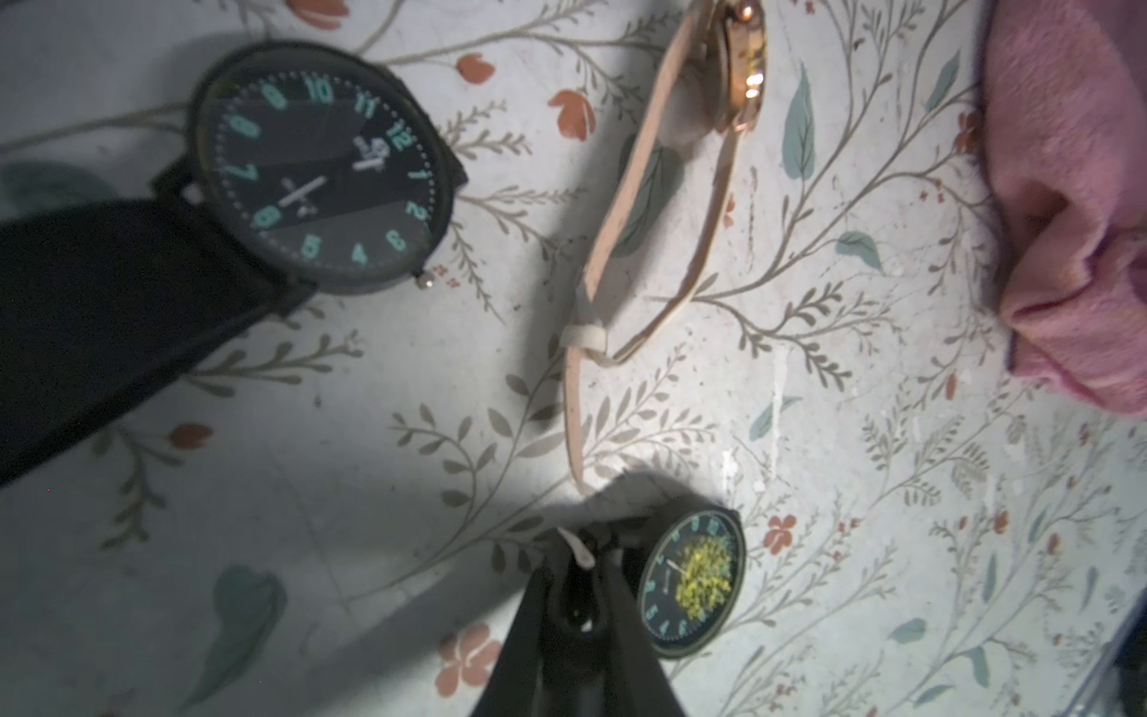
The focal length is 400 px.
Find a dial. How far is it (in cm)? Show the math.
Pixel: (320, 160)
Edge pixels: (273, 264), (366, 65)
Size in the image = √((366 - 273)² + (264 - 65)²) = 220 px
True size ≈ 4.0 cm
Depth = focal length · true size / size in the image = 400 · 4.0 / 220 = 7.3 cm
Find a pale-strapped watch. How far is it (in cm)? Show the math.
Pixel: (723, 25)
Edge pixels: (604, 219), (707, 258)
Size in the image = √((707 - 604)² + (258 - 219)²) = 110 px
True size ≈ 2.6 cm
Depth = focal length · true size / size in the image = 400 · 2.6 / 110 = 9.5 cm
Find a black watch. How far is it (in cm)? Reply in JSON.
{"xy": [304, 200], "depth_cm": 7.0}
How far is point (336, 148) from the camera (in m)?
0.07
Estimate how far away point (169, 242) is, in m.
0.06
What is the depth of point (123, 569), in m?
0.07
